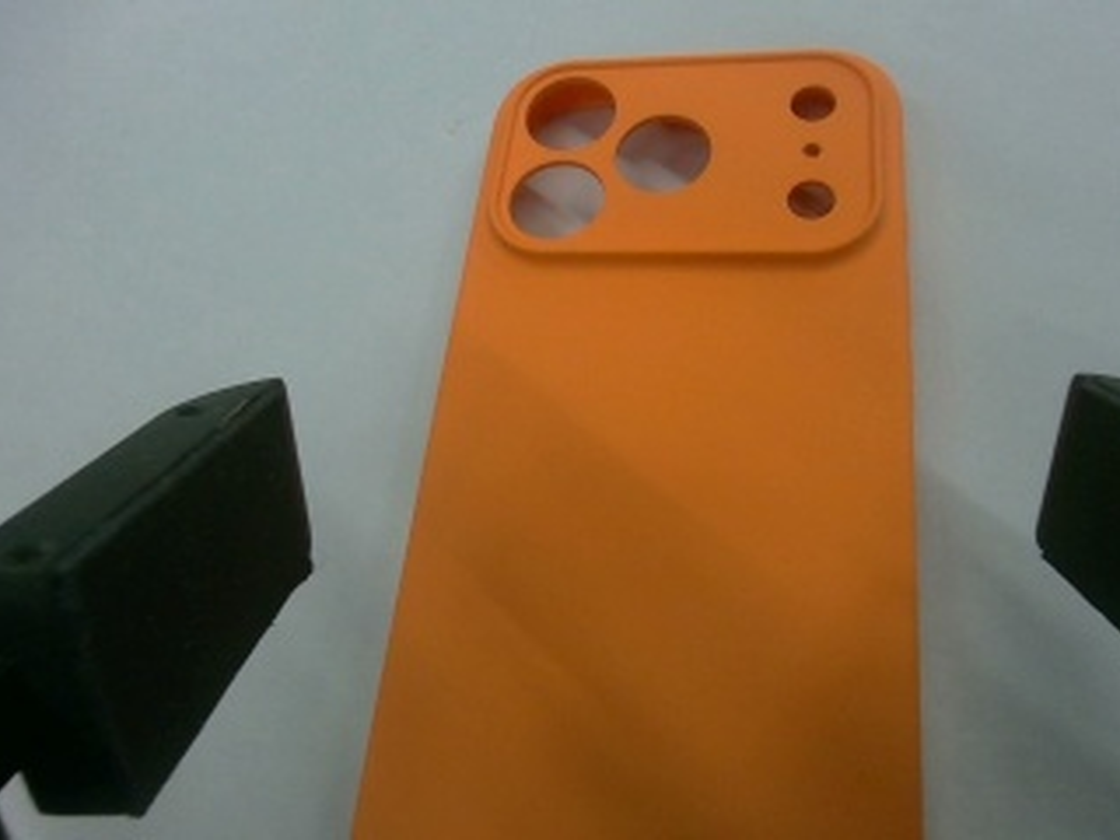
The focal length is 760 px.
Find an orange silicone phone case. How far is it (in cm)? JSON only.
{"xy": [652, 670], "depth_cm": 10.4}
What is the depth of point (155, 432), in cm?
7.7
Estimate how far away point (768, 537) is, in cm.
10.8
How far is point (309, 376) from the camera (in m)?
0.14
